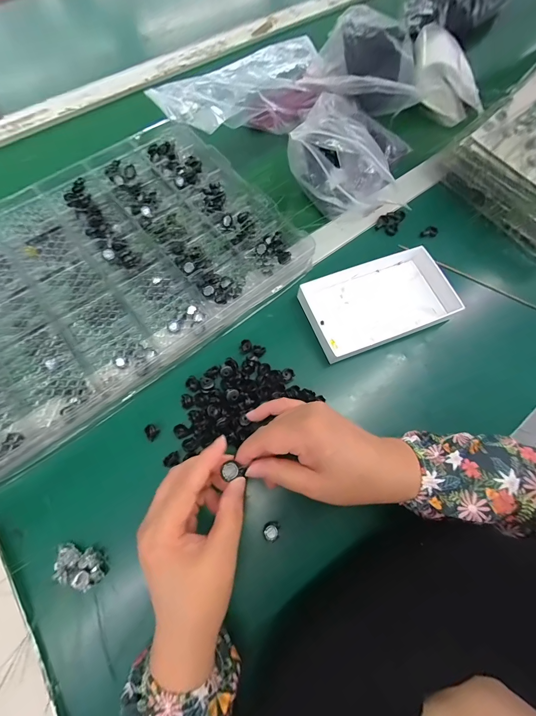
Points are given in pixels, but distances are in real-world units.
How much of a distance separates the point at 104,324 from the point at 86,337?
2.3cm

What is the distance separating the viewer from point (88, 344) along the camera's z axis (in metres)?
0.338

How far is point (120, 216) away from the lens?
41.0 centimetres

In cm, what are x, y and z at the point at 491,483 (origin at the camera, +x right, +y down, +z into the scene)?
(18.0, 10.1, 24.8)

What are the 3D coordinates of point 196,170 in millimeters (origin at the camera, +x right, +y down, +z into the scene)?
(-99, -260, 428)

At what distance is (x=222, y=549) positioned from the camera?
0.681 feet

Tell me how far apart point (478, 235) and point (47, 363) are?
0.596 m

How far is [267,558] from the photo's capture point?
31.3cm

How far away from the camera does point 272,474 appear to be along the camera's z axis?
23.2cm

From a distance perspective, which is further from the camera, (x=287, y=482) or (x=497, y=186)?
(x=497, y=186)

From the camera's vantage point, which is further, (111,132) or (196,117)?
(111,132)

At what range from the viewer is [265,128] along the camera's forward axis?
0.511 metres

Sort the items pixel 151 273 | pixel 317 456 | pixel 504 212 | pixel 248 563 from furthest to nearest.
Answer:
pixel 504 212 → pixel 151 273 → pixel 248 563 → pixel 317 456

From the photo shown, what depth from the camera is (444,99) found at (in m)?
0.503

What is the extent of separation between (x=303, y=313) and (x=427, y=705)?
323mm

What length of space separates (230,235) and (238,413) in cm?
22.2

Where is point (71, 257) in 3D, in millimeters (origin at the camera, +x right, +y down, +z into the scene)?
(-247, -126, 387)

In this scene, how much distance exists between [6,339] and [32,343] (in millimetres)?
28

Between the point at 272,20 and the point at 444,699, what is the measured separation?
95.3cm

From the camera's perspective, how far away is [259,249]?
1.257ft

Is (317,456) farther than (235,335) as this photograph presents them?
No

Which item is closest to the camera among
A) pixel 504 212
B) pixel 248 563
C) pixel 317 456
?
pixel 317 456

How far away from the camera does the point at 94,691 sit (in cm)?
25.7
